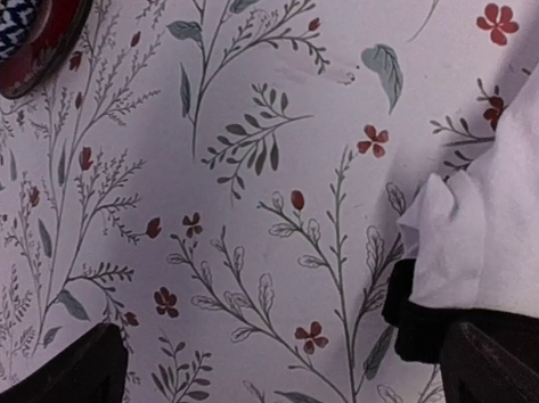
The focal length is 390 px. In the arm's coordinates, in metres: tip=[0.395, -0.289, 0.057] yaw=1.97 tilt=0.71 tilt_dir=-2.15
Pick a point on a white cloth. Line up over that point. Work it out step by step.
White cloth: pixel (538, 232)
Where the gripper would land: (346, 302)
Error right in the image ≈ 0.068 m
Error up in the image ≈ 0.028 m
Image right, in the arm's axes = (cos(yaw), sin(yaw)) = (cos(1.97), sin(1.97)) = (-0.389, 0.921)
Image up, in the arm's axes = (-sin(yaw), cos(yaw)) = (-0.921, -0.389)
Move = error right · image right + error up · image up = 0.068 · (-0.389, 0.921) + 0.028 · (-0.921, -0.389) = (-0.052, 0.052) m
Goal = tip + move = (0.395, -0.289) + (-0.052, 0.052) = (0.343, -0.237) m
Distance to move = √((-0.052)² + 0.052²) = 0.074 m
Lined up already (within 0.02 m)? 0.074 ≥ 0.02, so no
